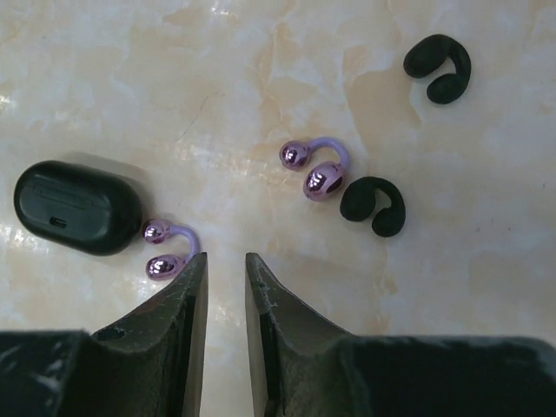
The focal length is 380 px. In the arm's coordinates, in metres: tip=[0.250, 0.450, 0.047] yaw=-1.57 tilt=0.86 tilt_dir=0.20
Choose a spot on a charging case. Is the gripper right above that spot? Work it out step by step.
Charging case: at (76, 203)
Going straight down, the gripper lands at: (241, 252)
Gap right in the image ≈ -0.074 m
Gap up in the image ≈ 0.022 m
Image right, in the arm's axes = (cos(yaw), sin(yaw)) = (cos(-1.57), sin(-1.57)) = (0.001, -1.000)
Image up, in the arm's axes = (-sin(yaw), cos(yaw)) = (1.000, 0.001)
Move = gap right · image right + gap up · image up = -0.074 · (0.001, -1.000) + 0.022 · (1.000, 0.001) = (0.022, 0.074) m
New position = tip + move = (0.250, 0.450) + (0.022, 0.074) = (0.272, 0.524) m
Distance to move = √(0.022² + 0.074²) = 0.077 m
Lined up (within 0.02 m)? 0.077 ≥ 0.02, so no
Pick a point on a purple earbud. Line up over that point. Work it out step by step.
Purple earbud: at (324, 178)
Going straight down, the gripper lands at: (241, 252)
Gap right in the image ≈ 0.037 m
Gap up in the image ≈ 0.034 m
Image right, in the arm's axes = (cos(yaw), sin(yaw)) = (cos(-1.57), sin(-1.57)) = (0.001, -1.000)
Image up, in the arm's axes = (-sin(yaw), cos(yaw)) = (1.000, 0.001)
Move = gap right · image right + gap up · image up = 0.037 · (0.001, -1.000) + 0.034 · (1.000, 0.001) = (0.034, -0.037) m
New position = tip + move = (0.250, 0.450) + (0.034, -0.037) = (0.284, 0.413) m
Distance to move = √(0.034² + (-0.037)²) = 0.050 m
Lined up already (within 0.02 m)? 0.050 ≥ 0.02, so no
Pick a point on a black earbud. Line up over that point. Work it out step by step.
Black earbud: at (437, 48)
Going straight down, the gripper lands at: (241, 252)
Gap right in the image ≈ 0.079 m
Gap up in the image ≈ 0.084 m
Image right, in the arm's axes = (cos(yaw), sin(yaw)) = (cos(-1.57), sin(-1.57)) = (0.001, -1.000)
Image up, in the arm's axes = (-sin(yaw), cos(yaw)) = (1.000, 0.001)
Move = gap right · image right + gap up · image up = 0.079 · (0.001, -1.000) + 0.084 · (1.000, 0.001) = (0.084, -0.079) m
New position = tip + move = (0.250, 0.450) + (0.084, -0.079) = (0.334, 0.371) m
Distance to move = √(0.084² + (-0.079)²) = 0.115 m
Lined up already (within 0.02 m)? 0.115 ≥ 0.02, so no
